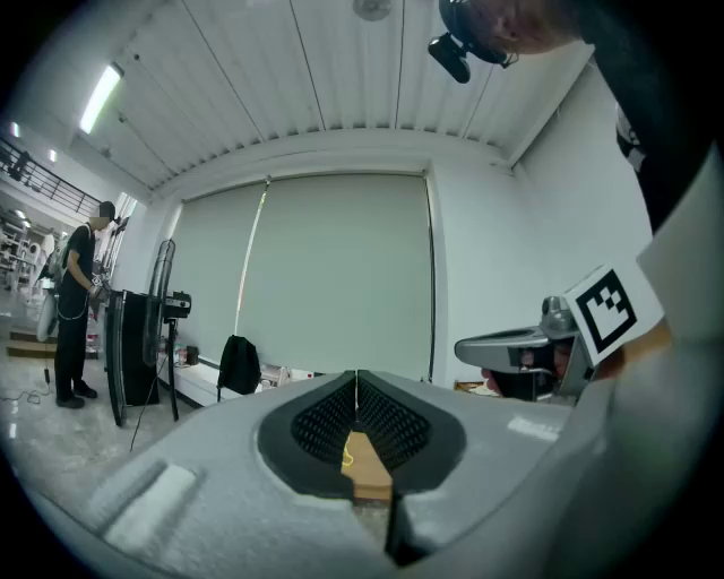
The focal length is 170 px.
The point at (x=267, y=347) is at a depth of 4.3 ft.
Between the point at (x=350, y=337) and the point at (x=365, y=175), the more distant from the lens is the point at (x=365, y=175).
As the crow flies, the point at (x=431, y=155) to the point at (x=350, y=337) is 6.3 ft.
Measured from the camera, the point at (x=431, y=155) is 4.6 ft away.
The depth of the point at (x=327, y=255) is 4.8 ft.
